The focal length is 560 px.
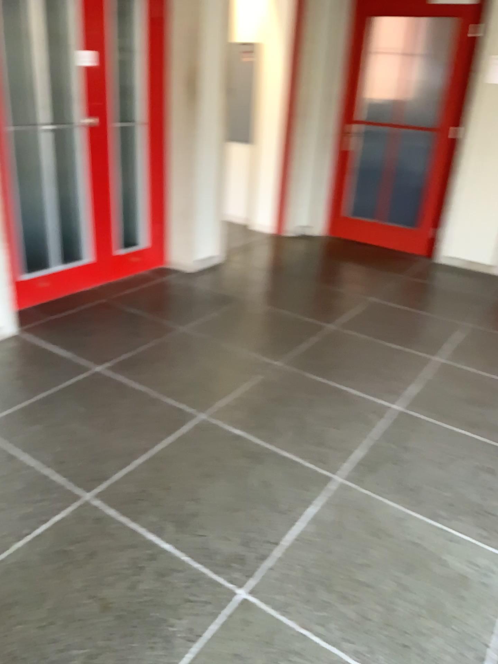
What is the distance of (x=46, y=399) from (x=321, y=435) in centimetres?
128

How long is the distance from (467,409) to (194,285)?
2147 millimetres

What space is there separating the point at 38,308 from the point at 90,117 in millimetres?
1246

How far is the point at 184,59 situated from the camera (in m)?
3.86

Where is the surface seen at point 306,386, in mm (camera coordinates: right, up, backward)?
(288, -290, -2873)

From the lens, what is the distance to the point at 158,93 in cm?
402

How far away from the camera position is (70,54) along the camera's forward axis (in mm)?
3262

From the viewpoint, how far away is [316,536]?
6.37 ft

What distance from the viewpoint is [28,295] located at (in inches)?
136

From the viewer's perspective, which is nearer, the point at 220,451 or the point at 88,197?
the point at 220,451

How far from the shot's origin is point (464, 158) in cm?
475

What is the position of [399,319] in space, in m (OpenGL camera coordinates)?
(1.02, 0.08, -3.81)

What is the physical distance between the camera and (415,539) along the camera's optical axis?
6.45ft

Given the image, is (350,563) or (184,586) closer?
(184,586)

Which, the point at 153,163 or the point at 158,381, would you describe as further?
the point at 153,163

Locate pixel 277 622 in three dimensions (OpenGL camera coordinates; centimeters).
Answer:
(8, -85, -162)

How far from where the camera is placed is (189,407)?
8.57ft

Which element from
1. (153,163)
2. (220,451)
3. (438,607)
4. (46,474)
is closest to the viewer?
(438,607)

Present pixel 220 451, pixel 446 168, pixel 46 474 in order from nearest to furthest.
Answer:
pixel 46 474, pixel 220 451, pixel 446 168

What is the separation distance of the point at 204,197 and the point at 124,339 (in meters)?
1.58

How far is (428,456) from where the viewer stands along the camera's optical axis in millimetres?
2406

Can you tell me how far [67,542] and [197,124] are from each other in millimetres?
3126

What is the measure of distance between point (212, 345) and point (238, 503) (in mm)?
1308
